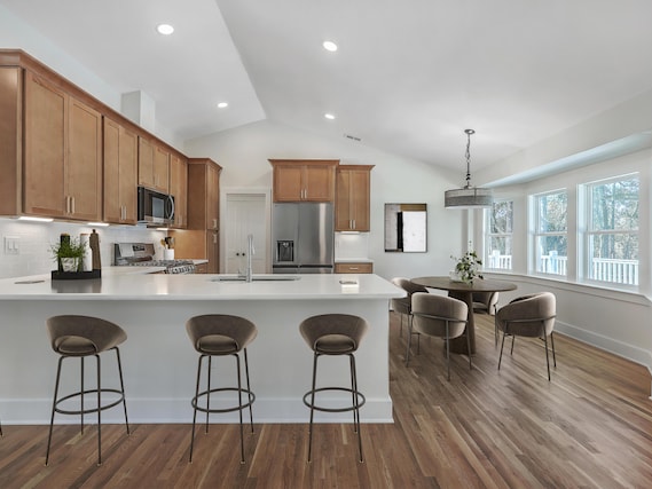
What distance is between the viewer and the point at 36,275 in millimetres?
3356

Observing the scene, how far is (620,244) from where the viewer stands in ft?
14.7

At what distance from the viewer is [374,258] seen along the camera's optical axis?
684 cm

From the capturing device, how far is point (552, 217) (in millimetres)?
5578

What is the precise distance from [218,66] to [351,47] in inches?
70.6

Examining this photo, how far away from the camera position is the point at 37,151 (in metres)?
2.89

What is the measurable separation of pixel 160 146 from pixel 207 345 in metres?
3.51

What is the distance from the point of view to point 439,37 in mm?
3119

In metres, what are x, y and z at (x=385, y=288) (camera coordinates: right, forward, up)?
(0.40, 2.68, -0.29)

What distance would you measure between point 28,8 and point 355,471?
156 inches

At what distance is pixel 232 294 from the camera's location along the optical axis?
2.36 m

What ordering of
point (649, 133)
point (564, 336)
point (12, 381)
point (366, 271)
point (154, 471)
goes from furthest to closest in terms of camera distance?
1. point (366, 271)
2. point (564, 336)
3. point (649, 133)
4. point (12, 381)
5. point (154, 471)

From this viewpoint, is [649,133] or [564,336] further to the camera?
[564,336]

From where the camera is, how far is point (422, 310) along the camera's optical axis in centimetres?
371

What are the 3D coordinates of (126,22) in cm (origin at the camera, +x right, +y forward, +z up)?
(-172, 341, 192)

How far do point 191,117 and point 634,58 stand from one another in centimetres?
511

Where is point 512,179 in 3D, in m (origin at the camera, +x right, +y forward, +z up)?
(2.59, 5.57, 0.91)

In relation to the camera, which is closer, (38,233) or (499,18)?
(499,18)

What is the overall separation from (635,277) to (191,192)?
5.68 meters

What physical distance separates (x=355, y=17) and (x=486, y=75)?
125cm

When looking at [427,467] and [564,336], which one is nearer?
[427,467]

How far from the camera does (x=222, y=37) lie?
4.00 metres

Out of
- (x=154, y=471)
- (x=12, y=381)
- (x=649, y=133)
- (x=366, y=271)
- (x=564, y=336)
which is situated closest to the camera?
(x=154, y=471)
